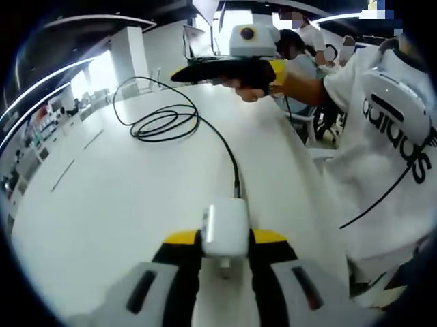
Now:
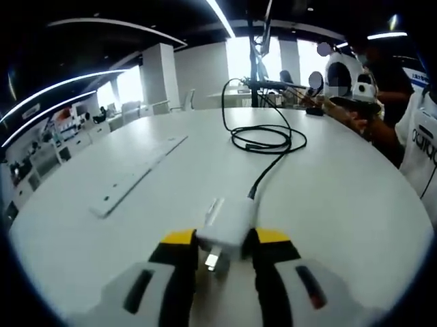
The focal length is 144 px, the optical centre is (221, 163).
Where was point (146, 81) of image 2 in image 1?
[117, 65]
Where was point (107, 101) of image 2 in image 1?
[81, 91]
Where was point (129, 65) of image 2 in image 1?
[99, 52]
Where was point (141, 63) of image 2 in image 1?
[110, 48]
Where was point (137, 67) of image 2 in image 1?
[108, 51]
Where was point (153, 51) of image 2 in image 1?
[122, 35]
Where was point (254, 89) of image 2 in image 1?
hidden
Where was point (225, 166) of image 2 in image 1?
[106, 151]
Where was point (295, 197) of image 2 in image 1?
[119, 170]
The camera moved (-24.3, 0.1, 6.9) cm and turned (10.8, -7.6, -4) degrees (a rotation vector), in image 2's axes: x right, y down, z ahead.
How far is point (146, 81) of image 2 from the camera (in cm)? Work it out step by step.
Match in image 1: (117, 65)
Lens distortion: too large to triangulate
Depth by eye ≈ 362.8 cm
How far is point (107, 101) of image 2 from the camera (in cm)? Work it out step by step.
Match in image 1: (81, 91)
Lens distortion: too large to triangulate
Depth by eye ≈ 454.9 cm
